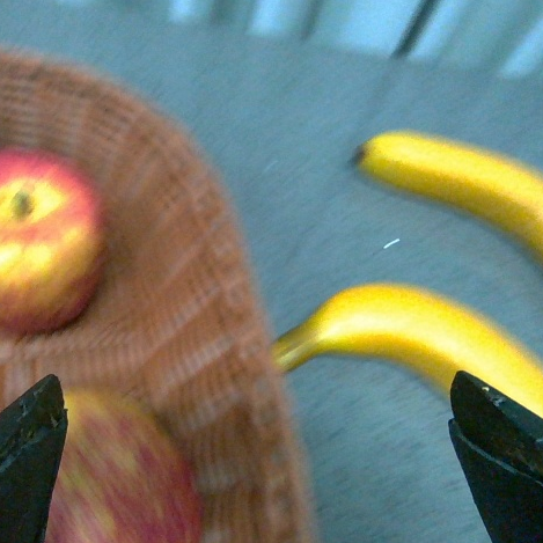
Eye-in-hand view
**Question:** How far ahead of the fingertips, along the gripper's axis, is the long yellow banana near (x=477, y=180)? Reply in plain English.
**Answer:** About 24.6 centimeters.

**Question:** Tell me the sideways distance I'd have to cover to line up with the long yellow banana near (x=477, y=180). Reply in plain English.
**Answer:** For the long yellow banana near (x=477, y=180): 18.8 centimeters to the right.

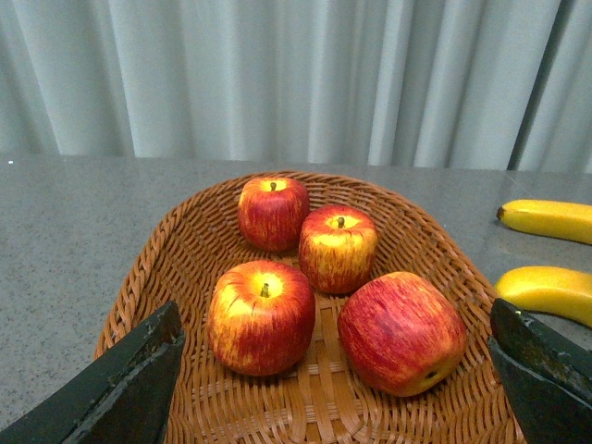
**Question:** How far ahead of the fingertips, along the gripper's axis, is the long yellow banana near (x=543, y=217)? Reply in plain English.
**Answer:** About 29.6 centimeters.

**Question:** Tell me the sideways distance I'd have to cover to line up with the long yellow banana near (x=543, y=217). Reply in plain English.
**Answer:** For the long yellow banana near (x=543, y=217): 27.9 centimeters to the right.

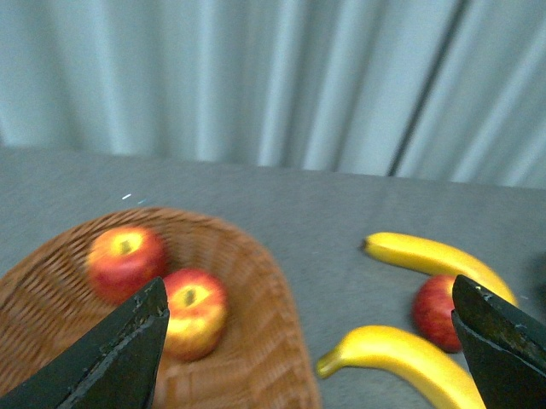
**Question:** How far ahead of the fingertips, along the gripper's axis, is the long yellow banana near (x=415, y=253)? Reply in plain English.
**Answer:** About 26.2 centimeters.

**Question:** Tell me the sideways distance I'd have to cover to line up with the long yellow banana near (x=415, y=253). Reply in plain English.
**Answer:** For the long yellow banana near (x=415, y=253): 17.1 centimeters to the right.

